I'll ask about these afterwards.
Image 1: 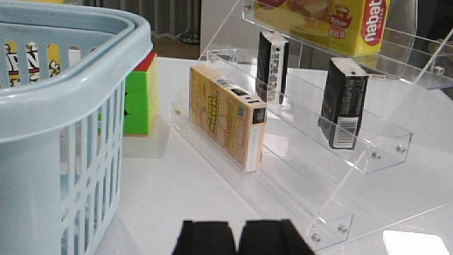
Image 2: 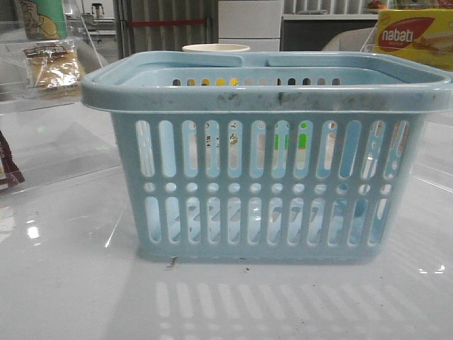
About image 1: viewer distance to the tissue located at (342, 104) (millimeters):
383
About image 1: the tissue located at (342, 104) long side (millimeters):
83
